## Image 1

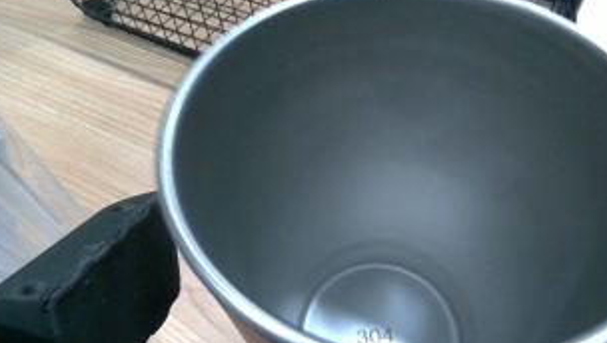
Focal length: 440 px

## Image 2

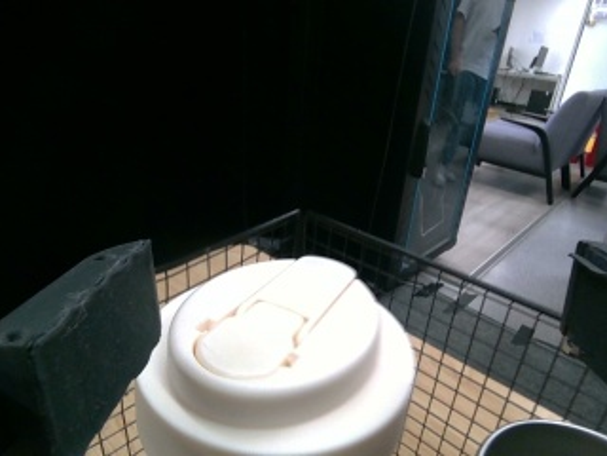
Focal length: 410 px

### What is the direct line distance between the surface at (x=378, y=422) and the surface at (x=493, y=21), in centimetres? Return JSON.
{"estimate_cm": 170.4}

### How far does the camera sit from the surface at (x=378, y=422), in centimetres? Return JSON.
{"estimate_cm": 10.5}

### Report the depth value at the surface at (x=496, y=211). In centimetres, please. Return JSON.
{"estimate_cm": 252.3}

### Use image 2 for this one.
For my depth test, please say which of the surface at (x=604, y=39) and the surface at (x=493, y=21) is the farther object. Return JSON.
{"estimate": "surface at (x=604, y=39)"}

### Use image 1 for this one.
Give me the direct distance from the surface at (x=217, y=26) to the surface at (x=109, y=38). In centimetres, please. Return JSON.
{"estimate_cm": 7.8}

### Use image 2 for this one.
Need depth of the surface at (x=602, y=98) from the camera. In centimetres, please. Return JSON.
{"estimate_cm": 269.5}

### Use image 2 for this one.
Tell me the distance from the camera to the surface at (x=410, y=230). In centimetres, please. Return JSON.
{"estimate_cm": 149.5}

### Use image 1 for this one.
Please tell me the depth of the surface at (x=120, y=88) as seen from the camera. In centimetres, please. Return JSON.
{"estimate_cm": 29.1}

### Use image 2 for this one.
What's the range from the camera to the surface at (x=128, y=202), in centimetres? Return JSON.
{"estimate_cm": 111.5}

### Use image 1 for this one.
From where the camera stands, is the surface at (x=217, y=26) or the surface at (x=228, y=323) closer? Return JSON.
{"estimate": "surface at (x=228, y=323)"}

